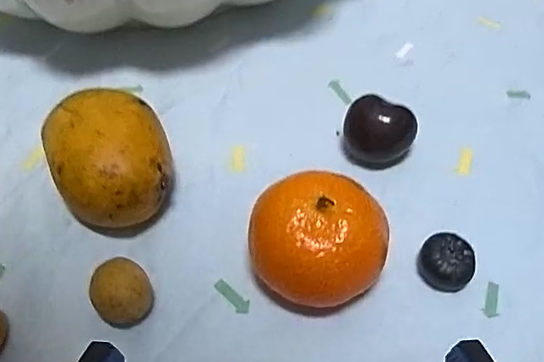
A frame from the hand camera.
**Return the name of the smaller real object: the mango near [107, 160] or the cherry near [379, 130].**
The cherry

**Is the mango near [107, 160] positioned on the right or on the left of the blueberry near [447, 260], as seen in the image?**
Left

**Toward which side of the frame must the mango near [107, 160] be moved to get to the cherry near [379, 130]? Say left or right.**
Right

